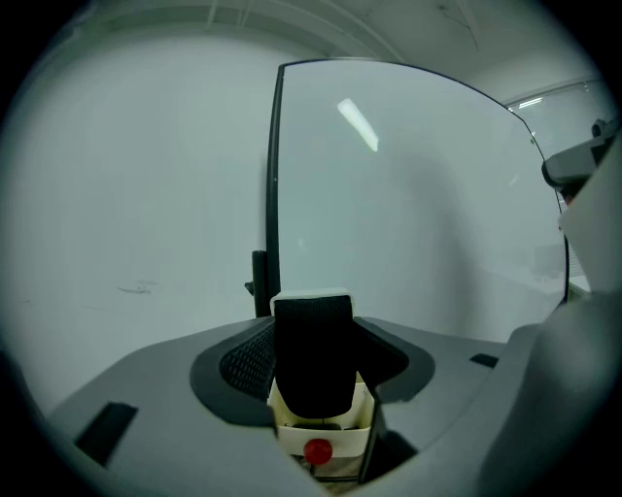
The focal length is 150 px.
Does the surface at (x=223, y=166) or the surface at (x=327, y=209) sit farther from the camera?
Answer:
the surface at (x=223, y=166)
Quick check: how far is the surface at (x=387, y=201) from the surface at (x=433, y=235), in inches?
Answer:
~3.7 inches
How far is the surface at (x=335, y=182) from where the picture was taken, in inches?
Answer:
~8.5 inches
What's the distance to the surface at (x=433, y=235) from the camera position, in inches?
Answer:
~7.6 inches
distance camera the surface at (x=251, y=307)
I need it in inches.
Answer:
~8.7 inches
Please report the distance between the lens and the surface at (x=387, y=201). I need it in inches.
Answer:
~8.1 inches
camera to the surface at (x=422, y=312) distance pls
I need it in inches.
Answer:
~7.3 inches
